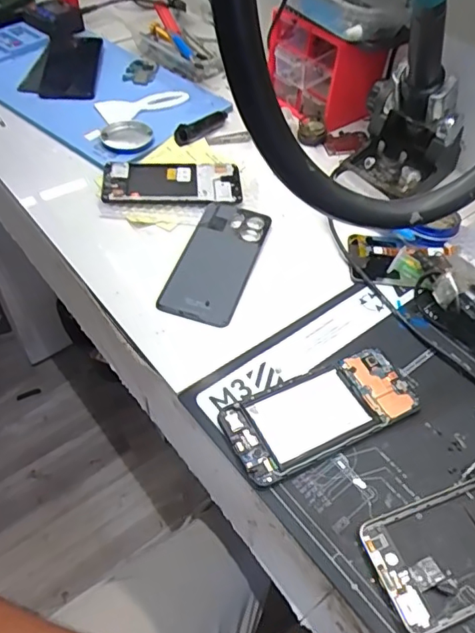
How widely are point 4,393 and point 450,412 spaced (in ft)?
3.598

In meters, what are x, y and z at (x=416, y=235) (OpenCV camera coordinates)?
(0.192, -0.087, 0.569)

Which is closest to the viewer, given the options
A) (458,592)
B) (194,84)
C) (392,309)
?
(458,592)

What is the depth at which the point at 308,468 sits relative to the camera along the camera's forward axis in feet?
1.341

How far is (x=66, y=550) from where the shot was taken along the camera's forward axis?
109.3cm

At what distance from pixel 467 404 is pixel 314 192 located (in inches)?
11.18

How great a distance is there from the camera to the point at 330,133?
709 millimetres

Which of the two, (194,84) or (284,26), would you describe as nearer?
(284,26)

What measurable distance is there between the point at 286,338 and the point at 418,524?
188 mm

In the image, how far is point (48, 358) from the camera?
1.308 metres

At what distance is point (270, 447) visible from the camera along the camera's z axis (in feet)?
1.352

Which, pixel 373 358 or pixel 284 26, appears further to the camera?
pixel 284 26

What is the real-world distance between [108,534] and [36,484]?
0.621ft

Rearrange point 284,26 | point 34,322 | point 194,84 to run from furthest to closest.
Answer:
point 34,322 > point 194,84 > point 284,26

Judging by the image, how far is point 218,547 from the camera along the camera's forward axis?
602mm

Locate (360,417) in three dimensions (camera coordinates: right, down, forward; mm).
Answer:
(100, 83, 433)

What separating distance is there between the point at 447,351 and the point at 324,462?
0.171 metres

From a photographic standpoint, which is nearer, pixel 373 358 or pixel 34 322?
pixel 373 358

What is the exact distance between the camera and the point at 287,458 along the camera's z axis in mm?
408

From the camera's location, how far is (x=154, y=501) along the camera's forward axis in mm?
1172

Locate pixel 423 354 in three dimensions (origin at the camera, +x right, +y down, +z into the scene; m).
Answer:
(0.171, 0.035, 0.486)

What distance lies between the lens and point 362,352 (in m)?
0.478

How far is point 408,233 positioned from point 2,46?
1.799 ft
